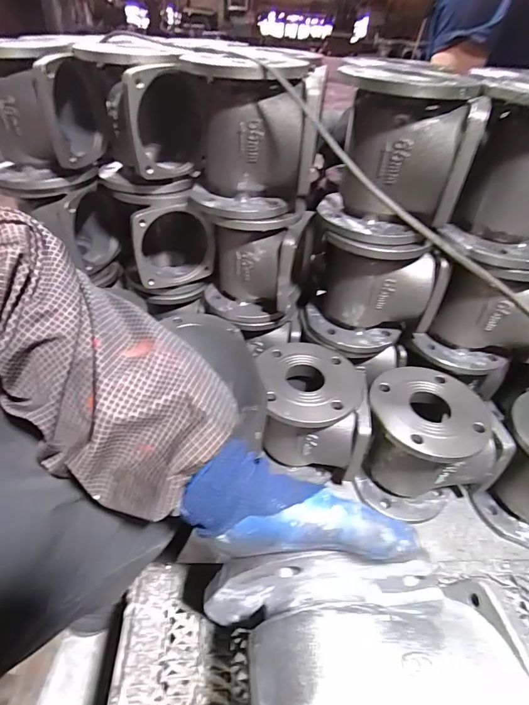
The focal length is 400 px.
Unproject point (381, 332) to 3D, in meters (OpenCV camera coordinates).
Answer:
(0.211, -0.037, 0.718)

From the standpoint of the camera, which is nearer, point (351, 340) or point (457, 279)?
point (457, 279)

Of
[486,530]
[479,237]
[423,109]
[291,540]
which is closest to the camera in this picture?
[291,540]

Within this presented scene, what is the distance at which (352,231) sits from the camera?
0.578 m

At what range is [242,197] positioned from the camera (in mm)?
628

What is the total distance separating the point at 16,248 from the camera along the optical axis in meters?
0.222

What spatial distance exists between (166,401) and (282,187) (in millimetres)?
482

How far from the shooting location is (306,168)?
1.838ft

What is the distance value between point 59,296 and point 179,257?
2.178 feet

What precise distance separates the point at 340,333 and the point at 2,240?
1.868 ft

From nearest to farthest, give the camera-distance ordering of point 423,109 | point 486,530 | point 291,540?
point 291,540
point 423,109
point 486,530

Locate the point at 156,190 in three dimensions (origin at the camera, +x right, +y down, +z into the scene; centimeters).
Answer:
(-18.3, -27.6, 67.7)

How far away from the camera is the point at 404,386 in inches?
25.24

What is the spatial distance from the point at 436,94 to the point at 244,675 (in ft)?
2.042

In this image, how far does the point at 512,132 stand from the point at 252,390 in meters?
0.464

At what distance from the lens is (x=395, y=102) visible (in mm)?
475

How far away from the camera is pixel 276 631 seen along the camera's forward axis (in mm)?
262

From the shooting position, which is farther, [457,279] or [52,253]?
[457,279]

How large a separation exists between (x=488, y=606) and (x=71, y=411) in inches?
12.27

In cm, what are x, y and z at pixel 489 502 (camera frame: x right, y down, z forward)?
(38.9, 25.9, 68.9)

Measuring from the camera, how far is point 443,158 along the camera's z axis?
48.9 centimetres

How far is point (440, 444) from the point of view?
1.847 feet

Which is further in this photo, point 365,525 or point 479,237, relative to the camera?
point 479,237
